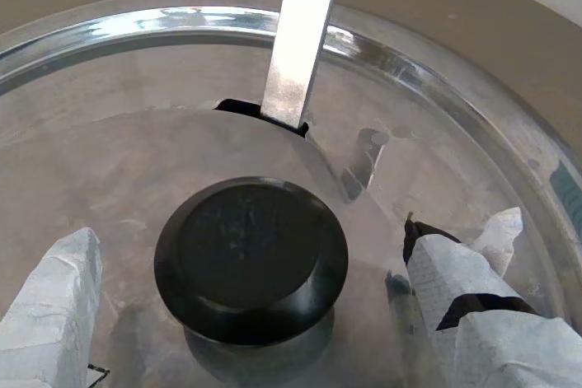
<question>Grasp planning: width of the black knob?</question>
<answer>roughly 45mm</answer>
<question>Please report the distance between the lens and the black knob.</question>
<answer>roughly 121mm</answer>
